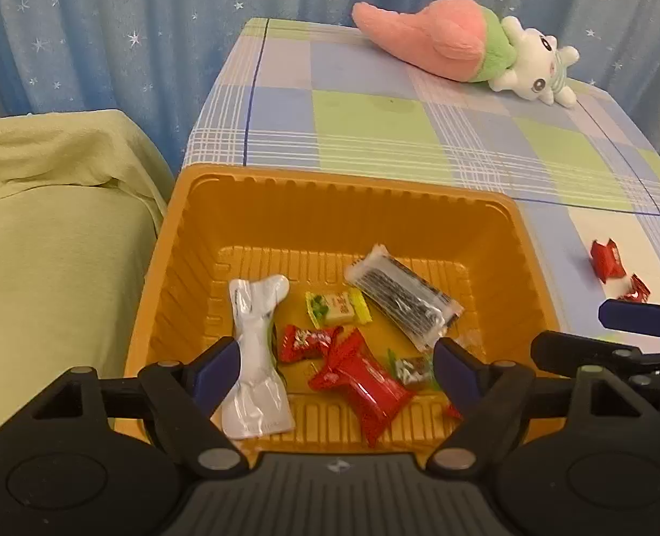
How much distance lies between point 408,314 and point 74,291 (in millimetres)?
639

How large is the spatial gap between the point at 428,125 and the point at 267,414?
0.392m

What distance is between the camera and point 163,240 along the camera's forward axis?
0.243 meters

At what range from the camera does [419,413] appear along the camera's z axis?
0.266 m

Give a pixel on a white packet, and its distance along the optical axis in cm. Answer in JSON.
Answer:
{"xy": [254, 364], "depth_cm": 24.7}

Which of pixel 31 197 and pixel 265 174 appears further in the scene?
pixel 31 197

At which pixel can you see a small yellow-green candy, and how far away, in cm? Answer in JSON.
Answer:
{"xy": [337, 308], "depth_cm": 29.1}

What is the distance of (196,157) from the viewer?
1.246 feet

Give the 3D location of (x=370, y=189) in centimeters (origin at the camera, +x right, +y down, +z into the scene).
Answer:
(3.1, -5.9, 29.8)

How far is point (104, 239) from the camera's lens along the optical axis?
2.334 feet

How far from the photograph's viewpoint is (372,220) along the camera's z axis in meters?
0.315

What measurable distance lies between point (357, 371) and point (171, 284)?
0.128m

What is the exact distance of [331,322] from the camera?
0.289 metres

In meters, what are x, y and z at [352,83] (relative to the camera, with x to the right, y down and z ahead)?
(0.030, -0.250, 0.505)

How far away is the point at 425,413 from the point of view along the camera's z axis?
26.6 centimetres

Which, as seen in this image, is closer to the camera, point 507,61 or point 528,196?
point 528,196

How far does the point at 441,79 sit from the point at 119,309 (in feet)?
2.228

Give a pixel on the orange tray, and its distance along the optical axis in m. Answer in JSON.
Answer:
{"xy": [343, 186], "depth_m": 0.295}

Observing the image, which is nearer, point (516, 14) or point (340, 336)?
point (340, 336)

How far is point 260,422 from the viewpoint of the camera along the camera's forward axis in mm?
229
